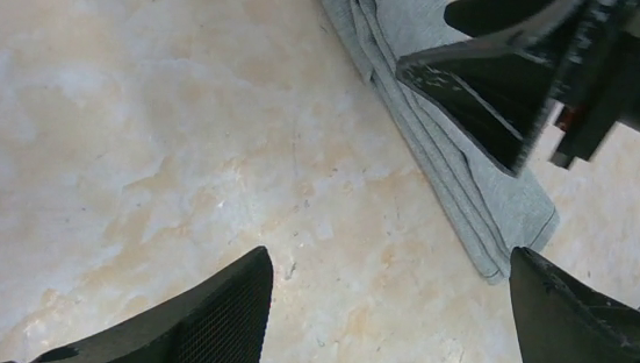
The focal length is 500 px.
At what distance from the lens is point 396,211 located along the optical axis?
1.119 ft

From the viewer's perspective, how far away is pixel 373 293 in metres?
0.332

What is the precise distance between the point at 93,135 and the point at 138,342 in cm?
18.5

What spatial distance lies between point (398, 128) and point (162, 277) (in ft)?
0.573

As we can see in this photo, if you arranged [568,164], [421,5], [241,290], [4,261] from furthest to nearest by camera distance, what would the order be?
[421,5] → [4,261] → [568,164] → [241,290]

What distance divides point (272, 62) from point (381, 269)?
0.150 m

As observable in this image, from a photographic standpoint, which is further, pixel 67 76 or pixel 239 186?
pixel 239 186

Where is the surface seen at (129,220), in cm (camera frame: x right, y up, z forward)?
(-9.0, -1.9, 25.6)

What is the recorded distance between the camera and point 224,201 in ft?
0.918

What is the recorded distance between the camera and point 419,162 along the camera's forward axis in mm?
351

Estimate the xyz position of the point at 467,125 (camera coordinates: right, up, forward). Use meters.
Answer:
(0.071, 0.027, 0.234)

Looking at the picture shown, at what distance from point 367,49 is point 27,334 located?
0.227m

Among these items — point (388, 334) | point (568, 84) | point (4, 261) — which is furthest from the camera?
point (388, 334)

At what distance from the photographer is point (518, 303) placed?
5.13 inches

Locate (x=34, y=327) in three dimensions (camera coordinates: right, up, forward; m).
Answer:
(-0.124, -0.064, 0.237)

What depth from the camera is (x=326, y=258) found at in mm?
314

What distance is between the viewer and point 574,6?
15.3 cm

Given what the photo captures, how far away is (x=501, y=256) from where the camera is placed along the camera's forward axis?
0.377 m

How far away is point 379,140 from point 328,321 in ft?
0.398

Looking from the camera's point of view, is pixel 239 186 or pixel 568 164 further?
pixel 239 186

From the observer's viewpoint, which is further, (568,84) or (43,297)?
(43,297)

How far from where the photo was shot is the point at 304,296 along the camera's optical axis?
0.306 metres

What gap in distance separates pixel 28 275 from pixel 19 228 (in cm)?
2.1
